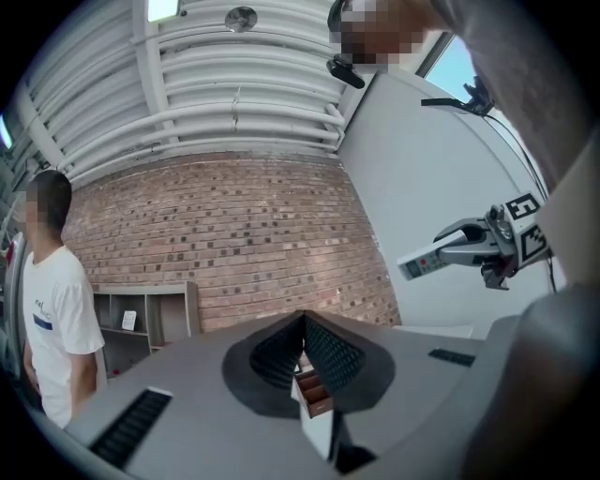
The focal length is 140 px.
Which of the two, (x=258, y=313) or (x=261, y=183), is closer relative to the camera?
(x=258, y=313)

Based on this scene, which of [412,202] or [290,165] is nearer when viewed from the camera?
[412,202]

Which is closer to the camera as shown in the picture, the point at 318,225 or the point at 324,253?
the point at 324,253

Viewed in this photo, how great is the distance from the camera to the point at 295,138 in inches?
49.31

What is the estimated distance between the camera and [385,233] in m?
1.122

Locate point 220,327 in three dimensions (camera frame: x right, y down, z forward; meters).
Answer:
(-0.450, 0.488, 0.660)

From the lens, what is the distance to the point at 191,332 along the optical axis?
51.5 cm

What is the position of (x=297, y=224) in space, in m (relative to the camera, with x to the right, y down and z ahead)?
(-0.025, -0.123, 1.045)

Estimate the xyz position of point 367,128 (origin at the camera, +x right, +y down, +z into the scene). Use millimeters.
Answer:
(677, -1138, 1133)

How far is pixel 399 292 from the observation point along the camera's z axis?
0.993 m

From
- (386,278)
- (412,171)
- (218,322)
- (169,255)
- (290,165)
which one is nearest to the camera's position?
(218,322)

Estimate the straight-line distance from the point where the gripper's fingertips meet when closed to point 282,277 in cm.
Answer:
78.6

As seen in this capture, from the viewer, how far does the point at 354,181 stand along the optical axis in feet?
4.648

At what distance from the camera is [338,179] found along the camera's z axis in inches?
55.17

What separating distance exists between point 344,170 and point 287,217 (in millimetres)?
1002

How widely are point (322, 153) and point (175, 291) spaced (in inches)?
73.92

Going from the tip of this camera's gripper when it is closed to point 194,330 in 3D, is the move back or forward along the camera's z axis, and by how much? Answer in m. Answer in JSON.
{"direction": "forward", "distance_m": 0.437}

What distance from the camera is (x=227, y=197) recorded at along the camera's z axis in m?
0.983

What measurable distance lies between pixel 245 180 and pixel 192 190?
1.432ft

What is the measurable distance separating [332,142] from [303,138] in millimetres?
319

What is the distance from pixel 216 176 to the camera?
1.032 meters

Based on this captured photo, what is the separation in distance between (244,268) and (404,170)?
53.54 inches

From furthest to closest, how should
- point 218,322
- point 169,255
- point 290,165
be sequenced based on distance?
point 290,165
point 169,255
point 218,322

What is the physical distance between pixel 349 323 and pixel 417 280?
1158 millimetres

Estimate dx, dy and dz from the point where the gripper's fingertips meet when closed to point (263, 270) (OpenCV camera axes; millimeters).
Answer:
(-238, 130, 742)

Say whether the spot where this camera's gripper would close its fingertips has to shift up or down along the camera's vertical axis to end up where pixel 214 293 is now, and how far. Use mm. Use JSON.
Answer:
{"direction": "down", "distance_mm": 255}

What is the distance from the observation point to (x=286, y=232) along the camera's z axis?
997 mm
